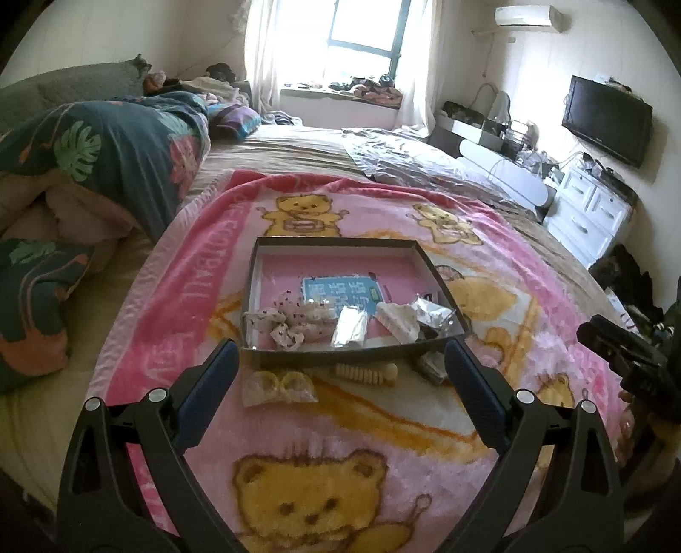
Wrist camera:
The camera sees point (155, 440) at a depth of 46 mm.
Of point (330, 138) and point (393, 288), the one in front from the camera's view is point (393, 288).
The camera sees point (433, 55) at a depth of 1894 mm.
Point (476, 152) appears at a camera distance of 1950 mm.
